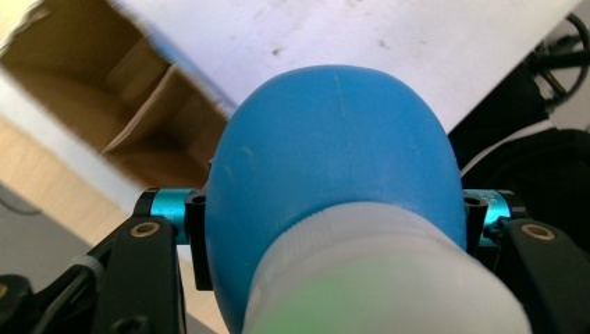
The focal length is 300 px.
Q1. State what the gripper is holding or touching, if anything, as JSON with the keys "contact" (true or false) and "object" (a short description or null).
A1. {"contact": true, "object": "rounded blue object with a whitish translucent part"}

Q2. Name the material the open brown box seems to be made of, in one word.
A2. Cardboard

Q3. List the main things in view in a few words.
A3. Blue and whitish rounded object, gripper, open box, white surface

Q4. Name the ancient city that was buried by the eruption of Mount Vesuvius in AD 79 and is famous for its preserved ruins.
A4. Pompeii

Q5. Relative to the camera, is the bottle at (334, 181) nearer than the point at (50, 210)? (Y/N)
A5. Y

